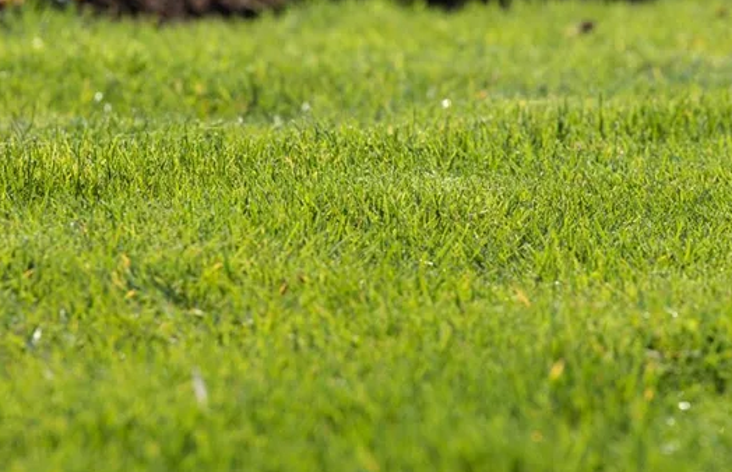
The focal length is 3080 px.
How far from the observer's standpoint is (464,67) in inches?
414

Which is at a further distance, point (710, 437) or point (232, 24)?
point (232, 24)

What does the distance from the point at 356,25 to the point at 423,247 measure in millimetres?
4636

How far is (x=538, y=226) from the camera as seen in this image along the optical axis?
7674 mm

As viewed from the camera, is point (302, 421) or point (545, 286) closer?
point (302, 421)

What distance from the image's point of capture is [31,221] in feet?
24.8

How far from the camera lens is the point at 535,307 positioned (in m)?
6.73

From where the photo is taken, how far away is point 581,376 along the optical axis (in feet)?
20.1

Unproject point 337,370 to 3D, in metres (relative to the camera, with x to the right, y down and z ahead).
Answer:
(-0.06, 0.27, 6.25)

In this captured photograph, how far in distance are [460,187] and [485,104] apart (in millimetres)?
1549

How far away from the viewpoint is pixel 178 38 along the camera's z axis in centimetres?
1112

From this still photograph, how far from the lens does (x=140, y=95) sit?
9772mm

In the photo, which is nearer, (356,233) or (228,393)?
(228,393)

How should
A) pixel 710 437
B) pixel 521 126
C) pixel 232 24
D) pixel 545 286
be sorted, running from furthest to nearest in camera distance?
pixel 232 24 > pixel 521 126 > pixel 545 286 > pixel 710 437

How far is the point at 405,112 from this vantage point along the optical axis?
9.51 metres

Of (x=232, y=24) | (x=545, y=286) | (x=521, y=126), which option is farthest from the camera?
(x=232, y=24)

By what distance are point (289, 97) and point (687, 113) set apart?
1354mm

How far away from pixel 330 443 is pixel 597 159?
3.07 m

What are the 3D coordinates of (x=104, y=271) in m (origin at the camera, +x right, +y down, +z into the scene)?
(-0.59, 0.08, 7.02)

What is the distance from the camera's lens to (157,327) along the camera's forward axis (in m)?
6.63

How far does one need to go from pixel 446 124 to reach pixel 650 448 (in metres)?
3.45

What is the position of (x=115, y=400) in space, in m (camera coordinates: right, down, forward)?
(-0.48, 0.32, 5.96)

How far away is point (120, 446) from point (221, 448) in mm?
190
